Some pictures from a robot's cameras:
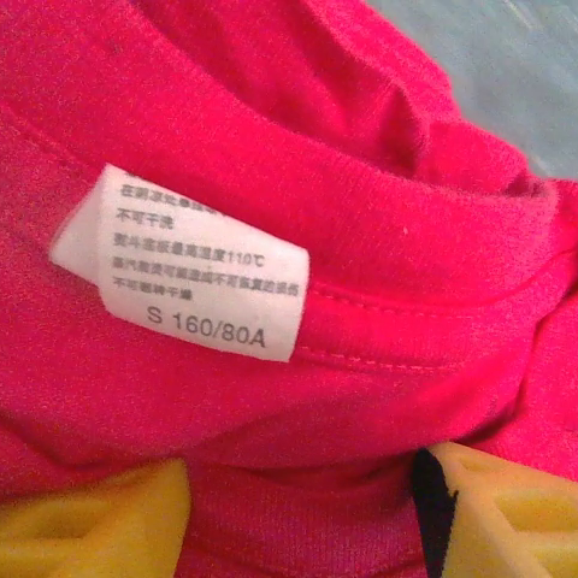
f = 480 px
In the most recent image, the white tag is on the left.
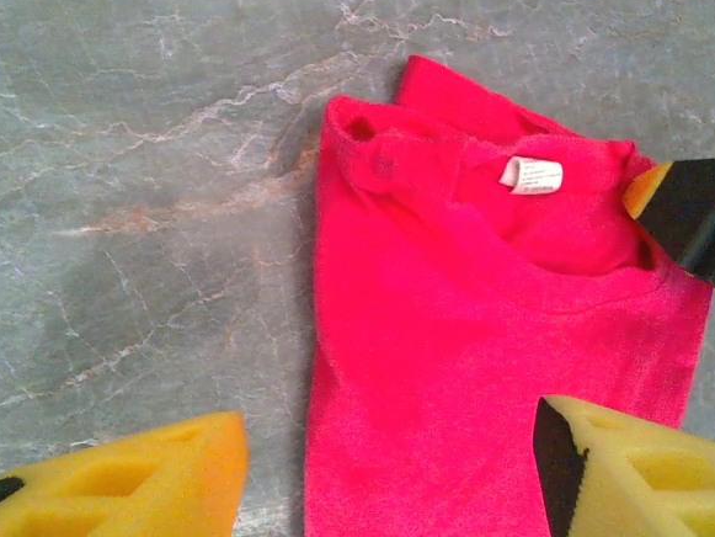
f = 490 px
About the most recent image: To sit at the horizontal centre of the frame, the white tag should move left.
